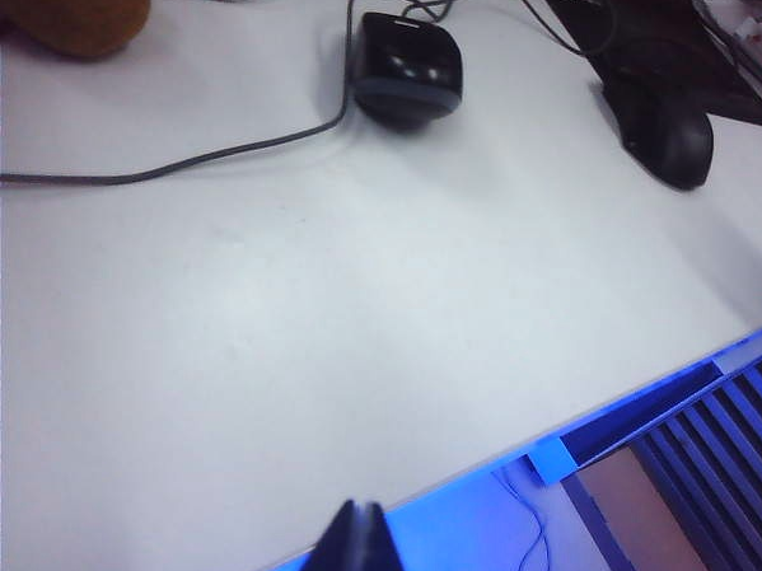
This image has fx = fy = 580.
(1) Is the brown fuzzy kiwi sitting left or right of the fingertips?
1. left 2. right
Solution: 1. left
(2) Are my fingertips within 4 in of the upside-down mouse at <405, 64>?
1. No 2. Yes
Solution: 1. No
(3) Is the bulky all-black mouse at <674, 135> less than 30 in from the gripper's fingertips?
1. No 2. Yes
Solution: 2. Yes
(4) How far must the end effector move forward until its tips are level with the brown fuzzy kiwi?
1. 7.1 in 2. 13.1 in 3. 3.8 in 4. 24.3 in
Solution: 1. 7.1 in
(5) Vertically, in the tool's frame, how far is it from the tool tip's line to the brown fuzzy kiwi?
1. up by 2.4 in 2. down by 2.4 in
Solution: 1. up by 2.4 in
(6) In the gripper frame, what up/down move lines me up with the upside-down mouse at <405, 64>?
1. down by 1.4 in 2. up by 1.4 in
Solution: 2. up by 1.4 in
